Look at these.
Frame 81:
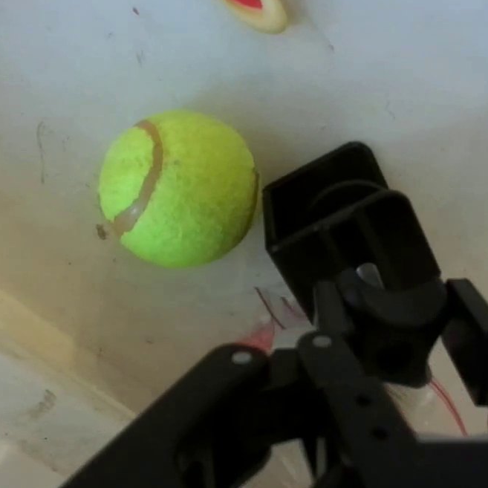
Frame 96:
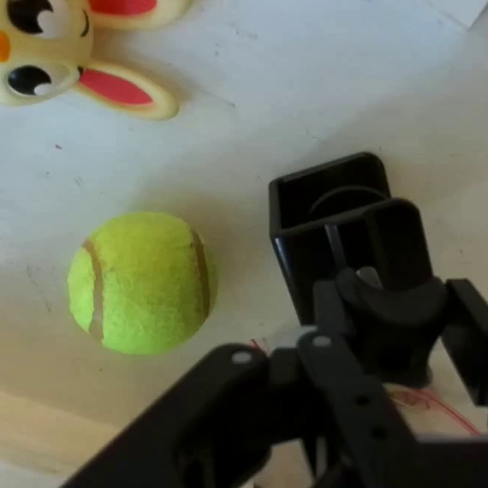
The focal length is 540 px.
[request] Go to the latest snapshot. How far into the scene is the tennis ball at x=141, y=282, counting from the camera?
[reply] roughly 8.3 inches
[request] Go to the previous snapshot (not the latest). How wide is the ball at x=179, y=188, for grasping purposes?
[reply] roughly 2.3 inches
